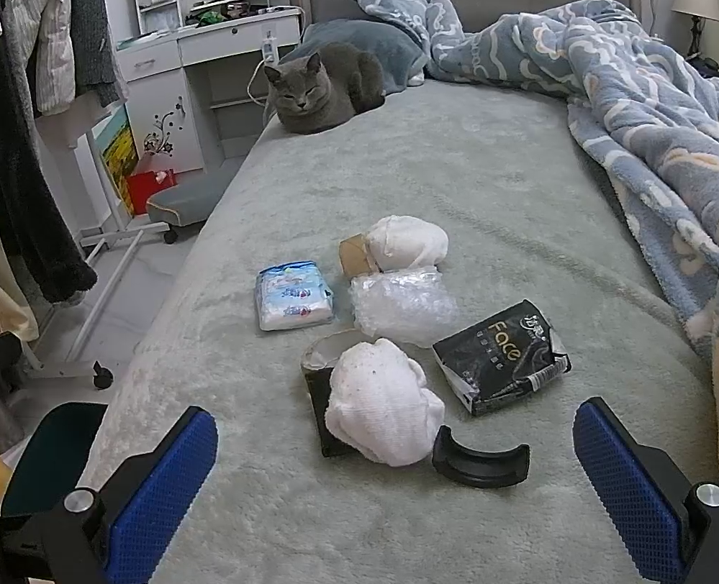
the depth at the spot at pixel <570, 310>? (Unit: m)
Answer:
Roughly 0.308 m.
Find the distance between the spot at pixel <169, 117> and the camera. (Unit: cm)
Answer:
Roughly 158.2 cm.
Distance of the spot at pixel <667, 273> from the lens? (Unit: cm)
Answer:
Roughly 29.9 cm.
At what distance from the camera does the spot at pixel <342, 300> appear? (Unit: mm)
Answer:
Roughly 350 mm.
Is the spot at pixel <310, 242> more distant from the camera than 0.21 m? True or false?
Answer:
True.
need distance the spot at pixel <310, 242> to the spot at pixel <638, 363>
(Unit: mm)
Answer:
Roughly 309 mm.
